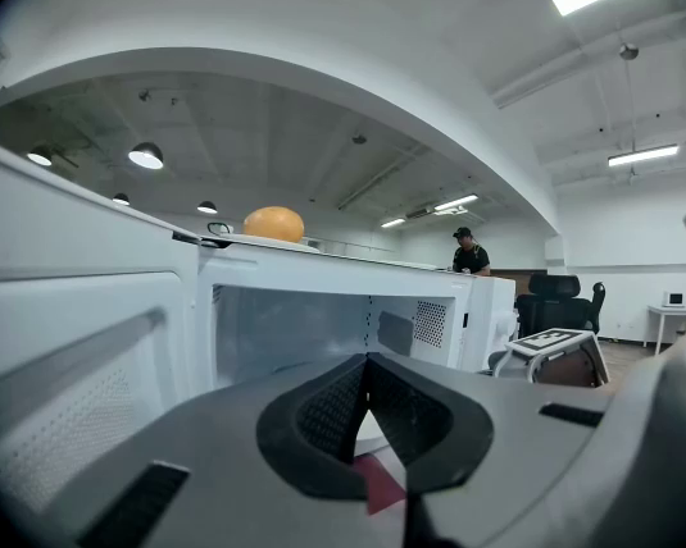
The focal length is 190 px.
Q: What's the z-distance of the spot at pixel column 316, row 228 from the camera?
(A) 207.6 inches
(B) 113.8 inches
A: (A) 207.6 inches
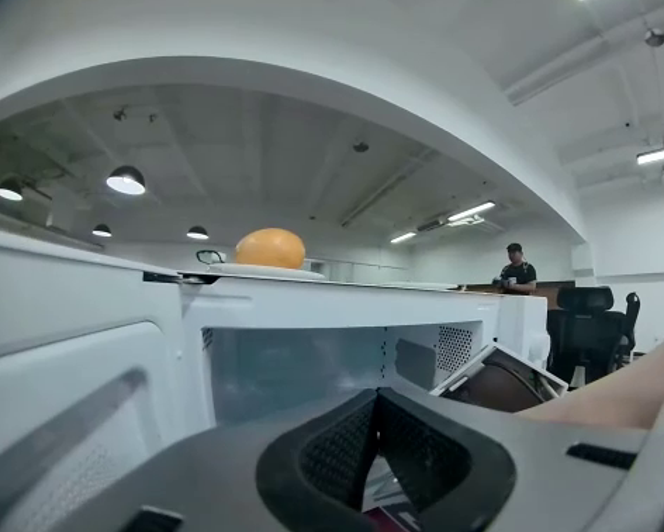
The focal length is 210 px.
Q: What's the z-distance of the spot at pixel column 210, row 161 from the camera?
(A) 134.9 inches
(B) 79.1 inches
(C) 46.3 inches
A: (A) 134.9 inches
